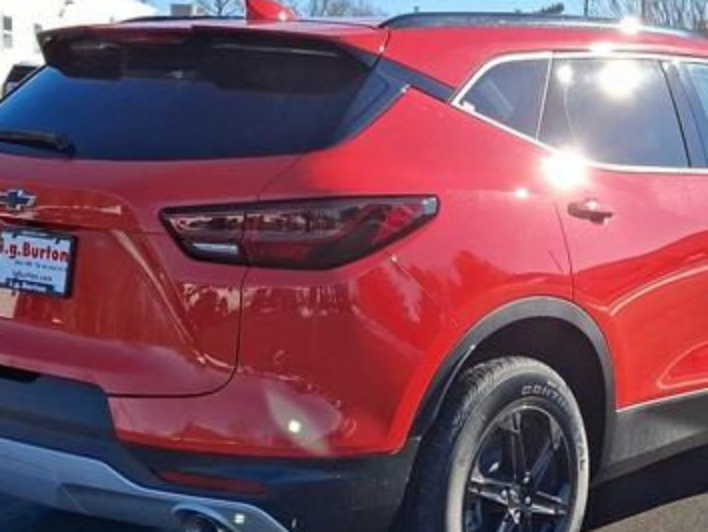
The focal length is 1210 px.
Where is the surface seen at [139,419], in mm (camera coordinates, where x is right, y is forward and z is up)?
(-561, 3170, -400)

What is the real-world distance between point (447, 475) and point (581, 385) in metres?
0.77

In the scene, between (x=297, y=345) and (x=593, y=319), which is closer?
(x=297, y=345)

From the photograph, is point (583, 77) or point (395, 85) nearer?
point (395, 85)

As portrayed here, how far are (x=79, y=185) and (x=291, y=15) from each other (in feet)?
3.30

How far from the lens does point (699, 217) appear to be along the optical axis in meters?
4.18

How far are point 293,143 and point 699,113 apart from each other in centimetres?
191

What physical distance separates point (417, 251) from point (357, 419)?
48cm

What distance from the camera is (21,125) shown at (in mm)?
3733

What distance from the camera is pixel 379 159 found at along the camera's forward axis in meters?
3.24

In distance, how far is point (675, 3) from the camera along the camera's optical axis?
34.2m

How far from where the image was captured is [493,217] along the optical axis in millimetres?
3448

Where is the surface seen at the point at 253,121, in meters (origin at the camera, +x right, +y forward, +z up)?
(-0.27, 3.31, 0.39)

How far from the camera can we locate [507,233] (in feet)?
11.4

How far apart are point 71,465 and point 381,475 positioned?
2.71 ft

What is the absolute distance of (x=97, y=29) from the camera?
3734 millimetres

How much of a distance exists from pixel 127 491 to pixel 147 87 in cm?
117

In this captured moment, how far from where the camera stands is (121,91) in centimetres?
361

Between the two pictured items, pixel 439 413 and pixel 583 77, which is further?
pixel 583 77

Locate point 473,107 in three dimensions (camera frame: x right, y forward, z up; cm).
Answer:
(35, 361, 47)

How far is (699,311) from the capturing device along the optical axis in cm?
419
